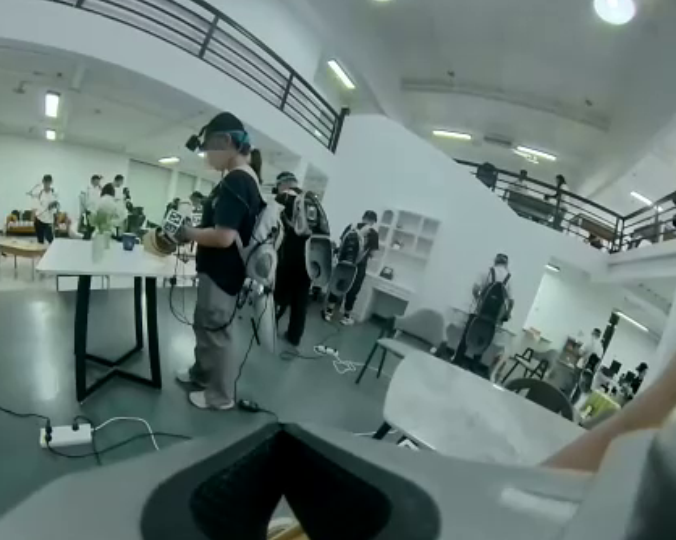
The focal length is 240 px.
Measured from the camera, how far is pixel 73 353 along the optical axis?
0.910 m

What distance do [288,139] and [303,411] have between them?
12.182ft

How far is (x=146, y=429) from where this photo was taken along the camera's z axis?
75.4cm

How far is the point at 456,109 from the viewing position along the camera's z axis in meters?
6.114

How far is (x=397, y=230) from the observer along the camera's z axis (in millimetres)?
3995

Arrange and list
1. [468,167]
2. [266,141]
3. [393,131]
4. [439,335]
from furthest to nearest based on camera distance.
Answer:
[468,167] > [393,131] > [266,141] > [439,335]

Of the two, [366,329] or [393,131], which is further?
[393,131]

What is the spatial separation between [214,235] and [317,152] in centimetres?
392.2

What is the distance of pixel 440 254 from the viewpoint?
12.177 feet

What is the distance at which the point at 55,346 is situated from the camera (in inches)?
34.07

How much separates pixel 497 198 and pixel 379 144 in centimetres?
210.4

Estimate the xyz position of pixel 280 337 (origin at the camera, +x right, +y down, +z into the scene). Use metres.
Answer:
(-0.557, 0.667, 2.316)

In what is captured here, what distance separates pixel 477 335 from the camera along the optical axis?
2998mm

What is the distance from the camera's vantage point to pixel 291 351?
2.082 m

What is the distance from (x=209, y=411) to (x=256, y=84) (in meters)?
4.008

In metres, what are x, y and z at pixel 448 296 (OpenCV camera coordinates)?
(1.646, 0.361, 3.611)

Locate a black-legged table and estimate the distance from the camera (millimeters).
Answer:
(105, 267), 697 millimeters

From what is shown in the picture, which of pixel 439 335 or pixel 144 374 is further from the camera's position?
pixel 439 335
